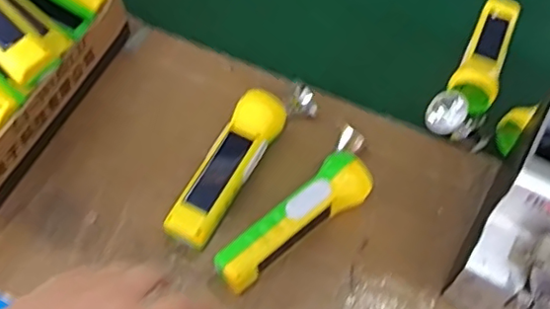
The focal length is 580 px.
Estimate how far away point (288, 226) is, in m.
0.527
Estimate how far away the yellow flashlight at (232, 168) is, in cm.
57.7
